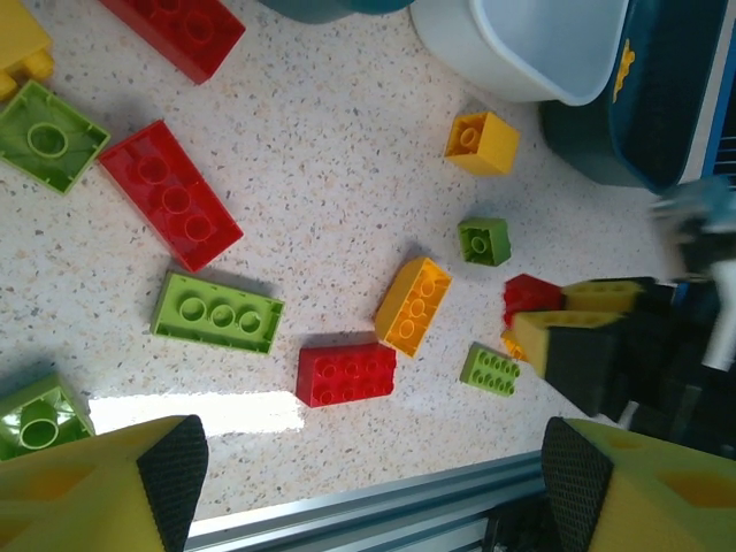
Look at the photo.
Suppose the image is mirrored so that its left and right trade places. Is the green brick seen at <52, 143> then on the left or right side?
1: left
2: right
Answer: 2
Dragging both straight at the camera, does the green brick seen at <52, 143> reach it after the lime green lego seen at <489, 370>?
1: no
2: yes
Answer: 1
Which way does the green brick seen at <52, 143> slide in the picture if it's pulled away from the lime green lego seen at <489, 370>, right or left?
1: left
2: right
Answer: 1
If this photo were flipped upside down, would the green brick seen at <52, 143> appear below the lime green lego seen at <489, 370>?
1: no
2: yes
Answer: 2
Considering only the green brick seen at <52, 143> and the lime green lego seen at <489, 370>, is the green brick seen at <52, 143> in the foreground or the background?
1: the foreground
2: the background
Answer: 1
